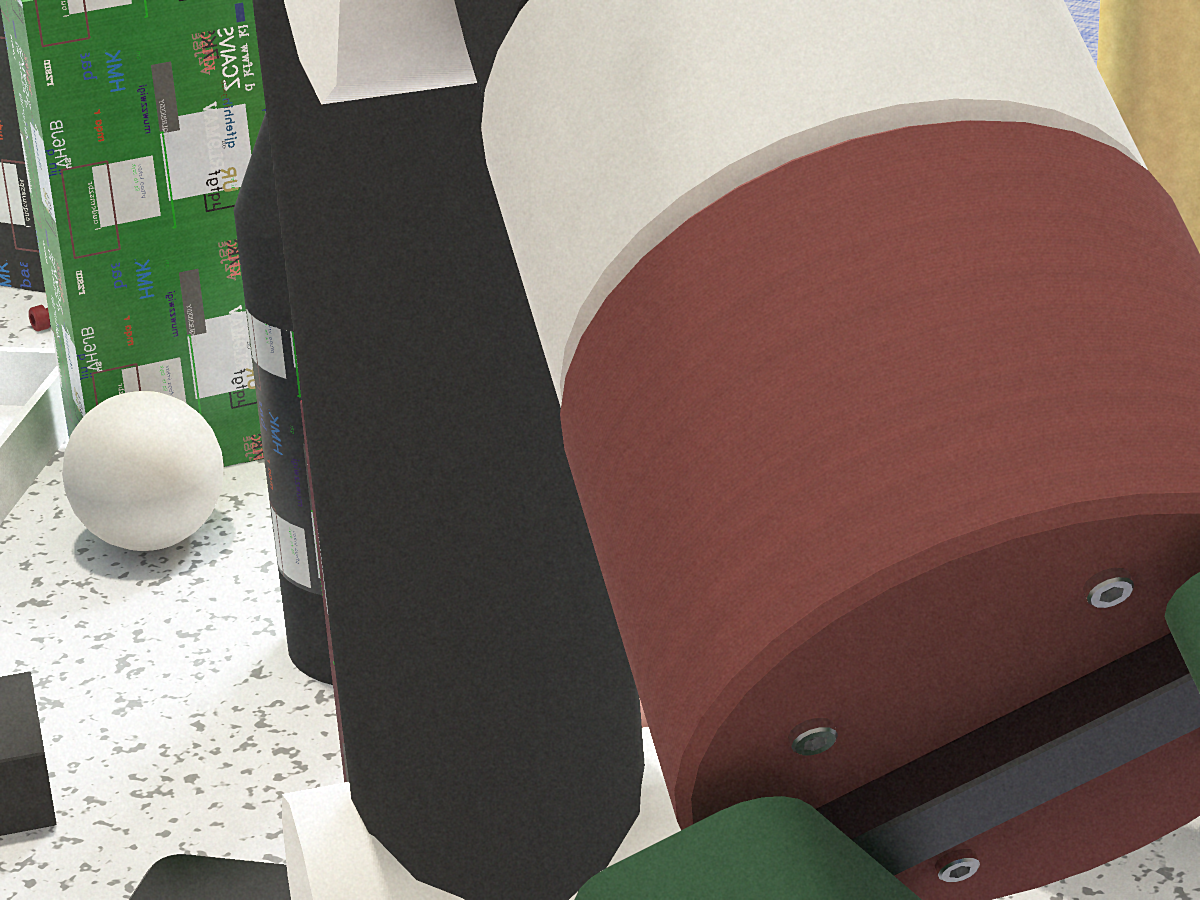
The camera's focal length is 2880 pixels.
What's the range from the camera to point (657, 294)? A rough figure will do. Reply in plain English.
From the viewpoint of this photo, point (657, 294) is 0.31 meters away.

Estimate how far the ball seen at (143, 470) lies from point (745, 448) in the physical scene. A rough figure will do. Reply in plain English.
The segment joining point (745, 448) and the ball seen at (143, 470) has a length of 0.90 meters.

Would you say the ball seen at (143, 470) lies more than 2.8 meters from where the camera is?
no

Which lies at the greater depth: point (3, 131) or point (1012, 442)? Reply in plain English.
Depth comparison of point (3, 131) and point (1012, 442): the farther is point (3, 131).

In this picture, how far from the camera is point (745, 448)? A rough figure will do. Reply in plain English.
The z-distance from the camera to point (745, 448) is 0.30 meters.

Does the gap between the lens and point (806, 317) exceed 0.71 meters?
no

